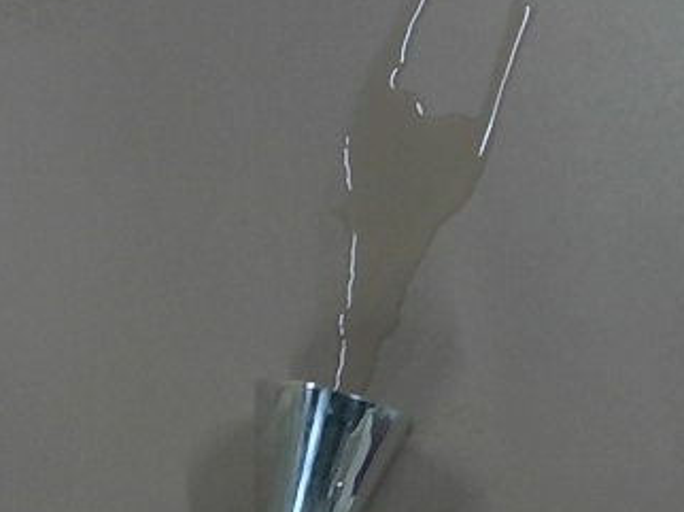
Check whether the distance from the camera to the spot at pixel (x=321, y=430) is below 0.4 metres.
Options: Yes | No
Yes
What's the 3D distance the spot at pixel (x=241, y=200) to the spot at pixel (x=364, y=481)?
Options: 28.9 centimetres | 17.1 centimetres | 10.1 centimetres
10.1 centimetres
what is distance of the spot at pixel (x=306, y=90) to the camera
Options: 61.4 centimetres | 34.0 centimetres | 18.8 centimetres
34.0 centimetres
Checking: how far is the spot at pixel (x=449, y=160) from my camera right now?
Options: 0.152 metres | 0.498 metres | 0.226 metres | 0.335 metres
0.335 metres
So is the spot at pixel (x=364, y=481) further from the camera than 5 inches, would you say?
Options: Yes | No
Yes
